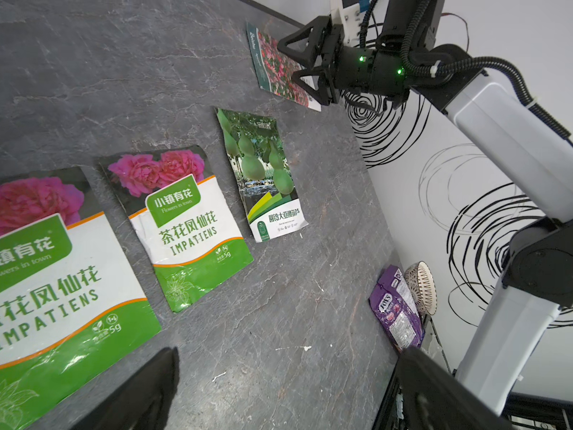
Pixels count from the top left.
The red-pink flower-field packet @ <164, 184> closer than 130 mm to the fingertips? no
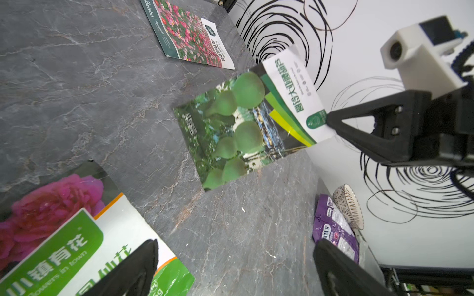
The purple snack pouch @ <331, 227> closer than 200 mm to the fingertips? no
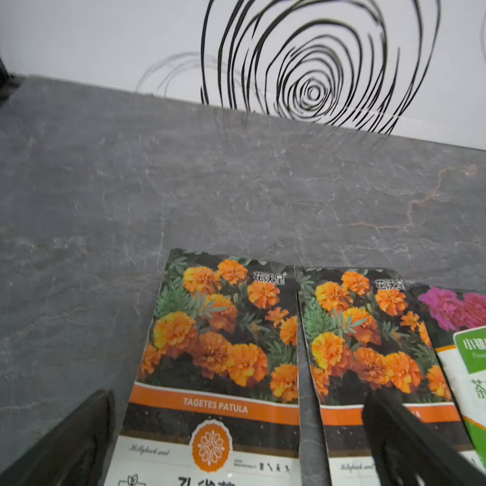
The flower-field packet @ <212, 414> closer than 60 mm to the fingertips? no
